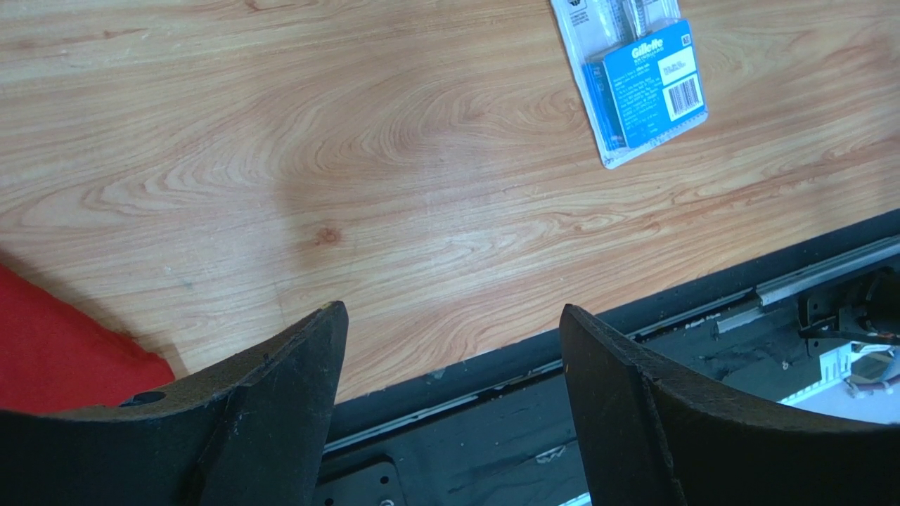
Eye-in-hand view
If I add a logo on one half, which half keeps it off the part of the red cloth near 73,366, right or left?
=> Right.
Suppose you trimmed away the left half of the picture. Would most of the barcode near 683,93 remain?
=> Yes.
